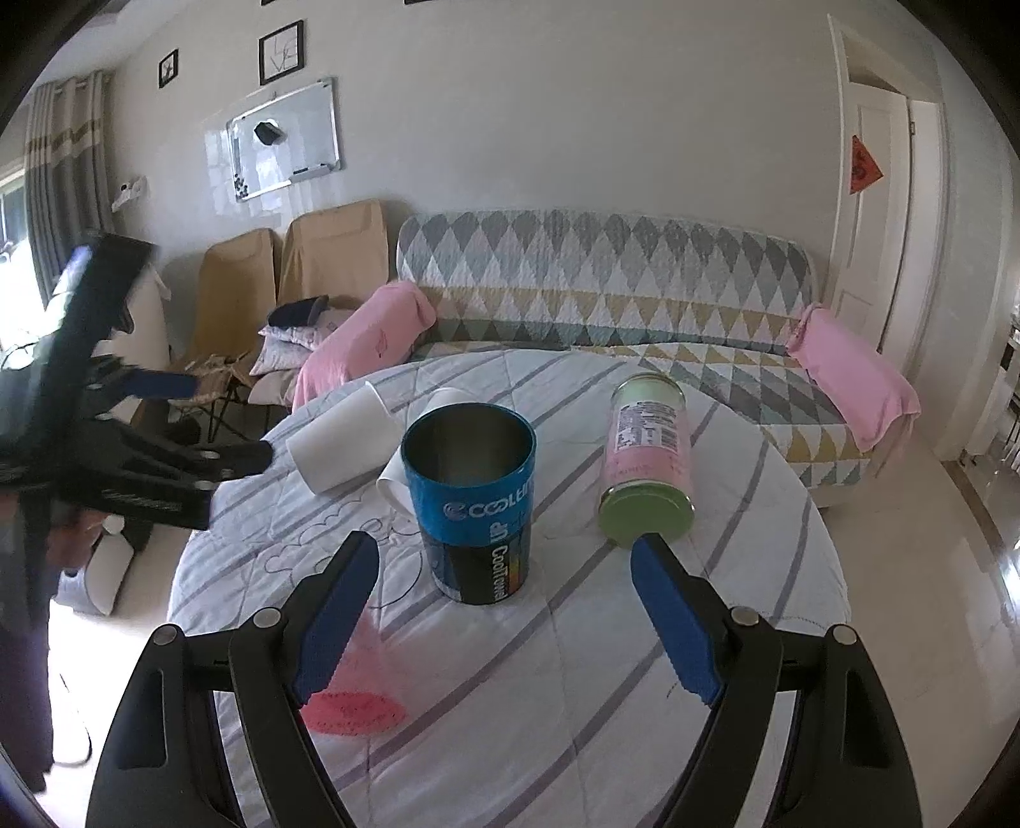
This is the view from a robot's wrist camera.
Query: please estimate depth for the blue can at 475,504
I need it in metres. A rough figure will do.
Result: Around 0.17 metres
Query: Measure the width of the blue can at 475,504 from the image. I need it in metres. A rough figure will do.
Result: Around 0.06 metres
